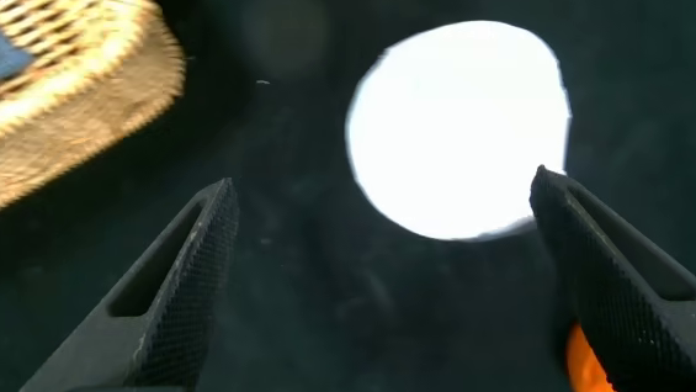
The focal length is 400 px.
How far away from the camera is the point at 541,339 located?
8.59 inches

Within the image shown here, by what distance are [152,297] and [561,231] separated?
0.316ft

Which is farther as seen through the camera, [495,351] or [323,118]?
[495,351]

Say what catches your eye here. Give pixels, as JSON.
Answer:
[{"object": "white roll", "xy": [458, 128]}]

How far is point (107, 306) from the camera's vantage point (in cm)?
7.8

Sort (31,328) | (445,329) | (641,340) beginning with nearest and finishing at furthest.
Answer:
(641,340) < (31,328) < (445,329)

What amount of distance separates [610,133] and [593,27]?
0.062 m

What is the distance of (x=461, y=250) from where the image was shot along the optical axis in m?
0.208

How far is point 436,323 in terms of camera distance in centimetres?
20.4

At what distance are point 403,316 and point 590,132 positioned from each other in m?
0.150

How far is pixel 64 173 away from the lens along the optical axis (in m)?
0.171

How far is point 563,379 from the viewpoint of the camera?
8.71 inches

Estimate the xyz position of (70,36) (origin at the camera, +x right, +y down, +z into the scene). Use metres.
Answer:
(-0.117, -0.067, 0.169)

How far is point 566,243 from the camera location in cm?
9.7

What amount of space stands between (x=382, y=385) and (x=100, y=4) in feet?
0.711

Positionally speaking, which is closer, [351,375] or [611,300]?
[611,300]

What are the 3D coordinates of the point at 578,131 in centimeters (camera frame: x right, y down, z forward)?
(13.1, -3.7, 22.4)

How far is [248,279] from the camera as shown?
18.4 centimetres
